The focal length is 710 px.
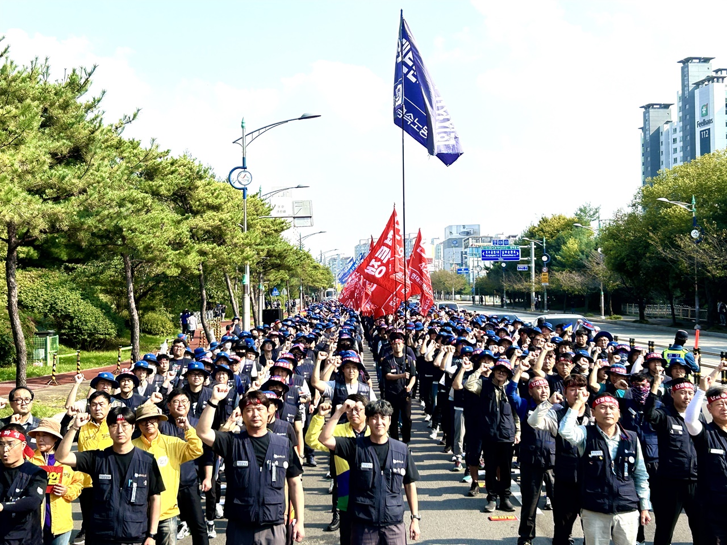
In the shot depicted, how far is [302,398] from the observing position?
7867 millimetres

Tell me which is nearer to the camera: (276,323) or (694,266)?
(276,323)

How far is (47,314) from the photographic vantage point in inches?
1030

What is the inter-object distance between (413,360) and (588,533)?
5.54 metres

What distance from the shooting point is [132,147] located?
19.5 metres

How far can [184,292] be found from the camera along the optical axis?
3244 centimetres

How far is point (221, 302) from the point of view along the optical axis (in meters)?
42.4

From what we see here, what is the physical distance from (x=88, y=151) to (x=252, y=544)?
516 inches

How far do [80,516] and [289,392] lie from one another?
270 cm

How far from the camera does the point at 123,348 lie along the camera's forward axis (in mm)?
27922

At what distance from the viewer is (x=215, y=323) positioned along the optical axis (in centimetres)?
4269

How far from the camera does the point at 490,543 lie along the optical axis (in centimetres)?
684

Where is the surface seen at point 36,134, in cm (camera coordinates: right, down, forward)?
(-630, -265, 1371)

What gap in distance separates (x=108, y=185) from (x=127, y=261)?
5313 millimetres

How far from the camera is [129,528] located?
4930mm

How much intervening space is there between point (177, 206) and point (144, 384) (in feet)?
58.7

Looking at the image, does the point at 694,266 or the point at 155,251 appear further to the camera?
the point at 694,266

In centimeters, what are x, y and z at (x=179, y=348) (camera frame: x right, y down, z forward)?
(-316, 130, 1219)

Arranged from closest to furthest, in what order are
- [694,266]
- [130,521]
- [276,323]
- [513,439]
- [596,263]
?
[130,521] → [513,439] → [276,323] → [694,266] → [596,263]

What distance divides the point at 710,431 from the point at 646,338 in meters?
34.6

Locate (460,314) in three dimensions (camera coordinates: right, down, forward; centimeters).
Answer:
(379, 166, 2783)

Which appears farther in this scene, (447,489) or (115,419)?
(447,489)

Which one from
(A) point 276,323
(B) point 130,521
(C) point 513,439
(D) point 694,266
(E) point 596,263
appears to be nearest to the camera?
(B) point 130,521
